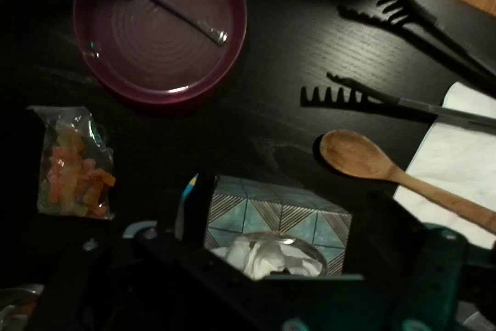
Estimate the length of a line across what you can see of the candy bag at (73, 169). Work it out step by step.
True size: about 12.0 cm
Edges: (68, 107), (78, 216)
Size in pixels = sqrt((78 - 68)^2 + (216 - 107)^2) = 109 px
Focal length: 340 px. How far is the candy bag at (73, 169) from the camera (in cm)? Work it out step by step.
Distance = focal length * true size / size in pixels = 340 * 12.0 / 109 = 37.4 cm
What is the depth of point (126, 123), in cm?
38.7
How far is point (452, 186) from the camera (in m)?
0.380
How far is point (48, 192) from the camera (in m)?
0.377
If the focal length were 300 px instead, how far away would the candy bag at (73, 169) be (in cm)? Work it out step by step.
Distance = focal length * true size / size in pixels = 300 * 12.0 / 109 = 33.0 cm
